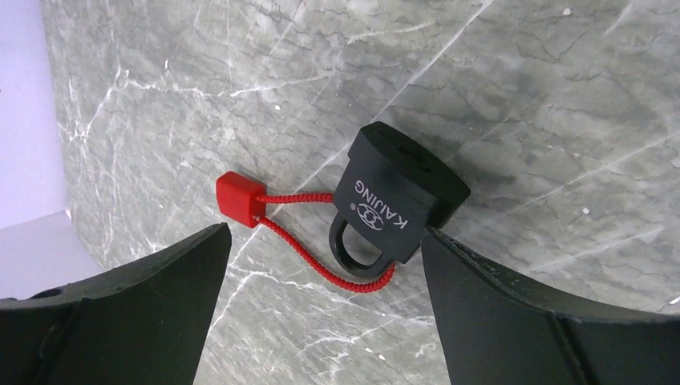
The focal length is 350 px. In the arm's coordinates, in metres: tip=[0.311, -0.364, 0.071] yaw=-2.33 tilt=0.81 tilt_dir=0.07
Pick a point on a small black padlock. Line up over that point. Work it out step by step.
Small black padlock: pixel (402, 192)
Where the gripper would land: (363, 212)
Offset right in the image ≈ 0.022 m
Offset up in the image ≈ 0.016 m
Image right, in the arm's axes = (cos(yaw), sin(yaw)) = (cos(-2.33), sin(-2.33)) = (-0.688, -0.725)
Image up, in the arm's axes = (-sin(yaw), cos(yaw)) = (0.725, -0.688)
Move = offset right × image right + offset up × image up = 0.022 × (-0.688, -0.725) + 0.016 × (0.725, -0.688) = (-0.004, -0.027) m
New position = tip + move = (0.311, -0.364) + (-0.004, -0.027) = (0.307, -0.391) m
Length of the move = √((-0.004)² + (-0.027)²) = 0.027 m
Already lined up (within 0.02 m)? 0.027 ≥ 0.02, so no
